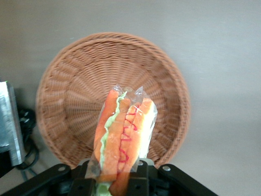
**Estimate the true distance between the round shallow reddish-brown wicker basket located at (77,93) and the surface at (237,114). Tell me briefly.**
roughly 35.9 centimetres

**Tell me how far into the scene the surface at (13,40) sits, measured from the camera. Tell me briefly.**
Maybe 33.7 centimetres.

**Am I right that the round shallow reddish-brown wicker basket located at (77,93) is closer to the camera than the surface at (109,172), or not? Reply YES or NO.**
NO

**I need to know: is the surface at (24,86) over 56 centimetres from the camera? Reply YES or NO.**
NO

